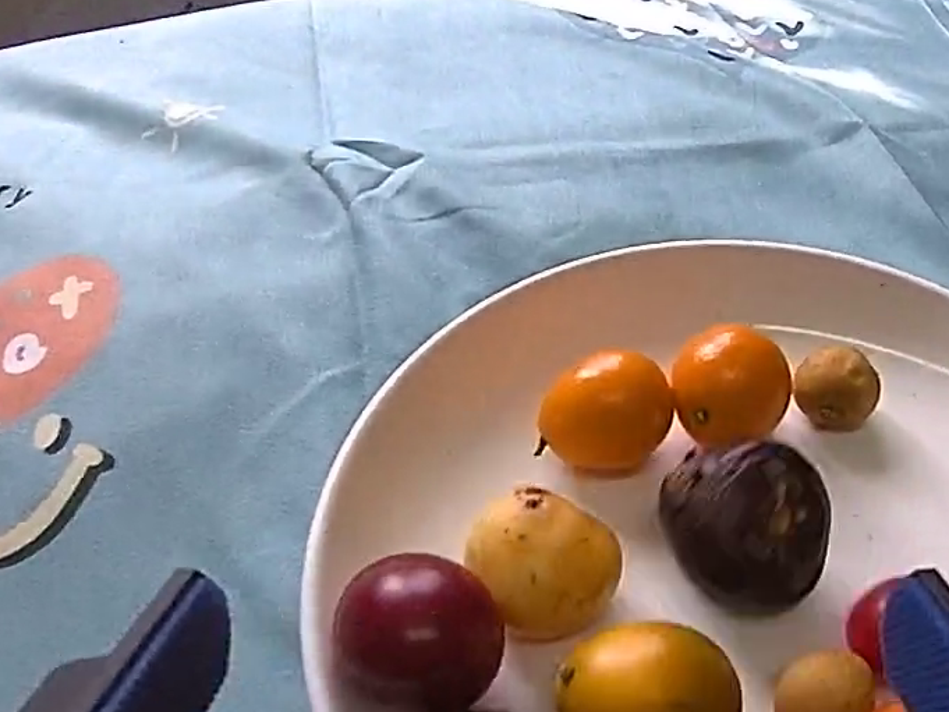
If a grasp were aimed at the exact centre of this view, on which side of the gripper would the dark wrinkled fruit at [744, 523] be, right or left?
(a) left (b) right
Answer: b
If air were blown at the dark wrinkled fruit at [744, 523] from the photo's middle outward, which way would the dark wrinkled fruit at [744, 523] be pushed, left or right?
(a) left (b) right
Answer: b
